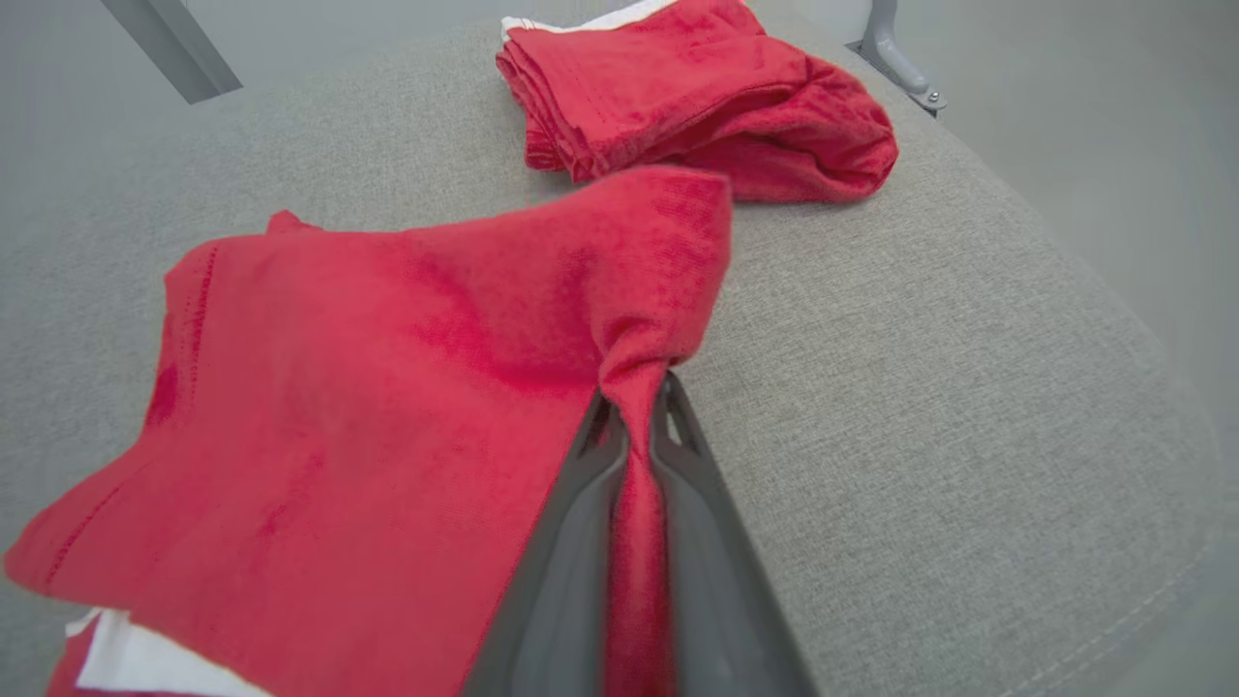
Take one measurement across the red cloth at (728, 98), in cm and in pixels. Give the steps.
Physical span ≈ 17.1 cm
Edge pixels: (504, 78), (884, 112)
Apparent span = sqrt((884 - 504)^2 + (112 - 78)^2) = 382 px
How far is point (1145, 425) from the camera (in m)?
0.156
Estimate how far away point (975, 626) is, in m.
0.133
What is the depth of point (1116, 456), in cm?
15.2
